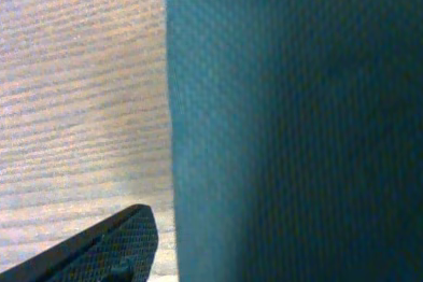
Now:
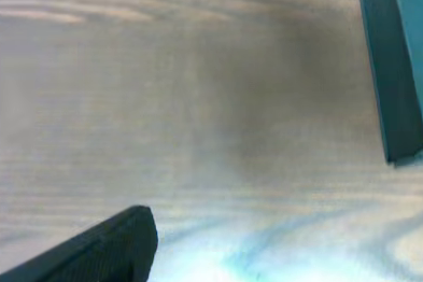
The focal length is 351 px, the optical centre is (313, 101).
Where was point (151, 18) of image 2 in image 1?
out of view
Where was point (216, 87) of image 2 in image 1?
out of view
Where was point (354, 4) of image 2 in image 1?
out of view
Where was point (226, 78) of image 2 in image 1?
out of view
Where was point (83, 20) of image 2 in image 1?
out of view
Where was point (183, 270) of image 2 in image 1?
out of view
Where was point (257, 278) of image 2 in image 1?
out of view
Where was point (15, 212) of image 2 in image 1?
out of view
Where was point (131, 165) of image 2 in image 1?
out of view
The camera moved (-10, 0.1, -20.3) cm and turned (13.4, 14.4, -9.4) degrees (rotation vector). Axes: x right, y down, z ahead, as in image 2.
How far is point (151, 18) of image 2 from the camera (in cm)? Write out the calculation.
In image 1: out of view, so can't triangulate
Depth by eye ≈ 32.2 cm
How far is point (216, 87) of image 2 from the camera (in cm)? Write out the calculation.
In image 1: out of view, so can't triangulate
Depth by eye ≈ 31.2 cm
